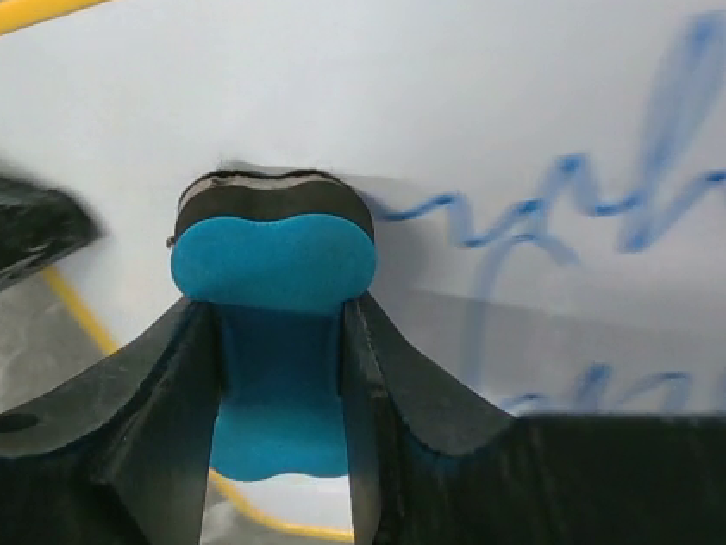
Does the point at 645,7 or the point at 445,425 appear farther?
the point at 645,7

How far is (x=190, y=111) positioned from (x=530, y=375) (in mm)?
95

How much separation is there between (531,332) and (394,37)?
70mm

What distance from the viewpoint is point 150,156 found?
0.145 metres

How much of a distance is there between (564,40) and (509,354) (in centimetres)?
7.0

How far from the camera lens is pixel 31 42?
13.4 centimetres

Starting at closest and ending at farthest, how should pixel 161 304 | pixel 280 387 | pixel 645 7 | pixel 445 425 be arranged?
pixel 445 425 < pixel 645 7 < pixel 280 387 < pixel 161 304

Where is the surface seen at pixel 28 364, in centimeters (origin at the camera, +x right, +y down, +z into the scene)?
(-17.8, 4.9, 35.0)

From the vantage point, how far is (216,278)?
12.2cm

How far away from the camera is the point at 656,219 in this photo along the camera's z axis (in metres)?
0.136

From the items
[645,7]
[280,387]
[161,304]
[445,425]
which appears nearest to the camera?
[445,425]

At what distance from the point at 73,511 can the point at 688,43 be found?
0.115 meters

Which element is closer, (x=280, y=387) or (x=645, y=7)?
(x=645, y=7)

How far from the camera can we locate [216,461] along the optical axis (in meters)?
0.150

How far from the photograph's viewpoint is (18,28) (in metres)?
0.133

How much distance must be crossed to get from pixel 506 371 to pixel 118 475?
110 millimetres

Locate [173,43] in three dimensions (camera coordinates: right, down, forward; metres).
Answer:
(-0.038, -0.045, 0.129)

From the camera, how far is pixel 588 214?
13.7 cm

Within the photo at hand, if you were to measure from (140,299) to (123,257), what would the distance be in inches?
0.51

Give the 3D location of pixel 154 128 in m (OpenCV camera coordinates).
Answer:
(-0.045, -0.031, 0.140)

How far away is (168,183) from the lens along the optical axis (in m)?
0.148

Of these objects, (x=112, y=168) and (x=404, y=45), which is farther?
(x=112, y=168)

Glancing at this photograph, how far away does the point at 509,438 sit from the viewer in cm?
3.5
